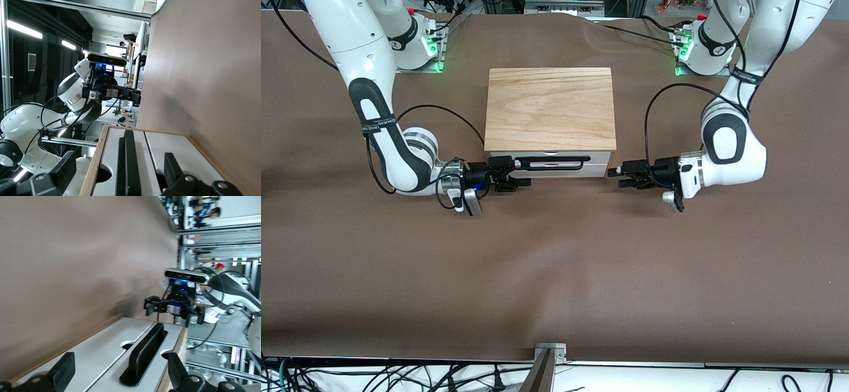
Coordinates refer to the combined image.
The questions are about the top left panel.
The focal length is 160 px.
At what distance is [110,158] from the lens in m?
0.237

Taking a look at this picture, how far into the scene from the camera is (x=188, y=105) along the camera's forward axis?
404 millimetres

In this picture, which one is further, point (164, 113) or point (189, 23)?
point (164, 113)

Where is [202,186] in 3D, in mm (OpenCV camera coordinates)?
(48, 59, 105)

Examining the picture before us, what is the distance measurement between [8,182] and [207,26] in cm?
42.3

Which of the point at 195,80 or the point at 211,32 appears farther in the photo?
the point at 195,80

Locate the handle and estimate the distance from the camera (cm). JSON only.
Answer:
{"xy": [127, 163], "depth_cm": 17.1}

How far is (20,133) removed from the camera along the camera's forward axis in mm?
585

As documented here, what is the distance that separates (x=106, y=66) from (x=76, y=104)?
0.167 metres

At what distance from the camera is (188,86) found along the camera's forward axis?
42.2 centimetres

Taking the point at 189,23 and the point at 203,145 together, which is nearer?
the point at 203,145

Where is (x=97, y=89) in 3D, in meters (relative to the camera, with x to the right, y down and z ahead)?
(-0.092, -0.026, 0.429)

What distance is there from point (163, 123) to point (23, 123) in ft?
1.668

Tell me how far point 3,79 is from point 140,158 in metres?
1.516

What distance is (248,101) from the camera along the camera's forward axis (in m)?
0.217

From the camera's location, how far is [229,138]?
9.64 inches

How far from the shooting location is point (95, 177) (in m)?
0.192

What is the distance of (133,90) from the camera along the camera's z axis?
18.76 inches
